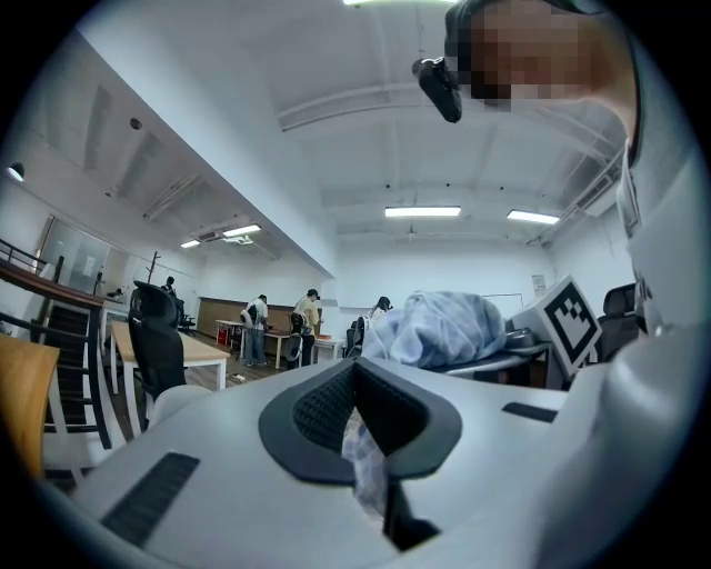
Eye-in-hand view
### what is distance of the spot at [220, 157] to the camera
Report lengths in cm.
About 93.4 cm

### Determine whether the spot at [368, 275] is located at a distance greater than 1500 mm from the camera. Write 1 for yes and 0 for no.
1

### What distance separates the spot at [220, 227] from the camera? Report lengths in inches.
About 139.6 in

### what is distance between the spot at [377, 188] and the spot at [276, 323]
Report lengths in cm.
About 370.4 cm

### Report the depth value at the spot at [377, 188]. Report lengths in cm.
About 266.4 cm

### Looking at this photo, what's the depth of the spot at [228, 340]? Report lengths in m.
About 3.911 m

